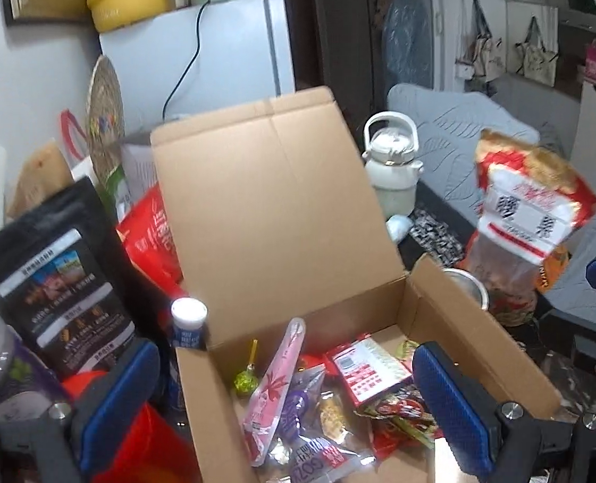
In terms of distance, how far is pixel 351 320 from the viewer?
0.362 m

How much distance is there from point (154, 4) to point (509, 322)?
1.000 metres

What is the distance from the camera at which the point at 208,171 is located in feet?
1.102

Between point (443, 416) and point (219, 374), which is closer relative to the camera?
point (443, 416)

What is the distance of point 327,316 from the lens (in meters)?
0.341

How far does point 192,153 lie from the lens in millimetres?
338

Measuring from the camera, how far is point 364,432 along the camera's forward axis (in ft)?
0.939

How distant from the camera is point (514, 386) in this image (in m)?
0.222

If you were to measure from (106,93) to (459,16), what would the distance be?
6.218ft

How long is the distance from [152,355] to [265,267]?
0.749 ft

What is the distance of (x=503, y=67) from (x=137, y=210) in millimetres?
2269

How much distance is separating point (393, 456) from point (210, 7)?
97.2cm

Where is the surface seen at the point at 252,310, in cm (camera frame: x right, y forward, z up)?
(-4.5, 31.6, -6.9)

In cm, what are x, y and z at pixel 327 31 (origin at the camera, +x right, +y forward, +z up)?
(35.2, 304.3, 231.5)

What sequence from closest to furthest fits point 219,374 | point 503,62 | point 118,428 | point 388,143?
point 118,428, point 219,374, point 388,143, point 503,62

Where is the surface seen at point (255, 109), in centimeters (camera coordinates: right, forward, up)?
(-4.9, 36.4, 15.8)

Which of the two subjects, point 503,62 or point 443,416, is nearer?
point 443,416

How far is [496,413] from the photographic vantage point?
65 millimetres

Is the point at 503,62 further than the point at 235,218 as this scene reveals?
Yes

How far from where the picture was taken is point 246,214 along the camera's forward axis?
33.4 cm

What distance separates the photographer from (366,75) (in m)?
2.809

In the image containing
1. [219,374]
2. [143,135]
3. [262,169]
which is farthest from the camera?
[143,135]

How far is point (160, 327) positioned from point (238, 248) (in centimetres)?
11.4
